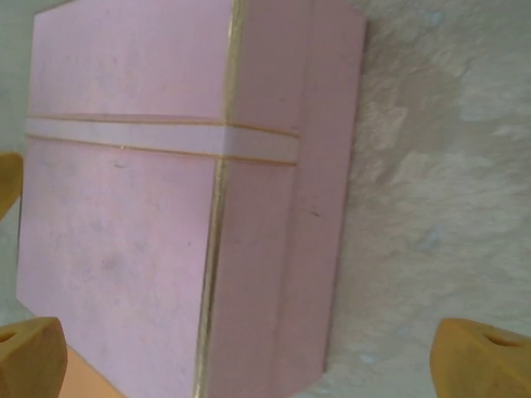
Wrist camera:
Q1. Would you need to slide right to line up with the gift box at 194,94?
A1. Nope

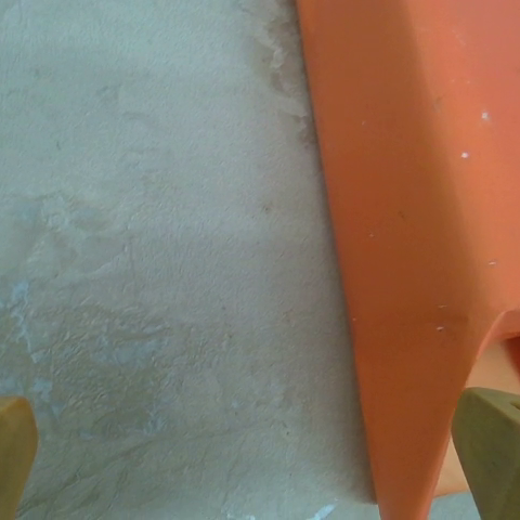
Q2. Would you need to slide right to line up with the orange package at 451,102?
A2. Yep

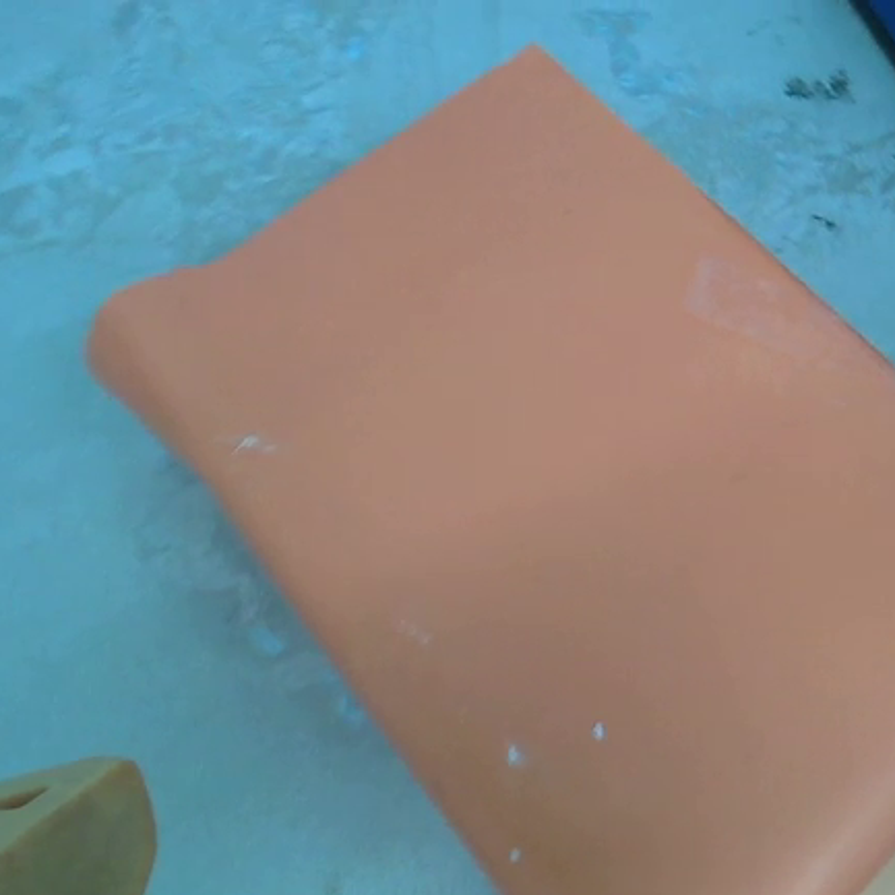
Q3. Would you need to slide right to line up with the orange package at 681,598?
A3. Yep

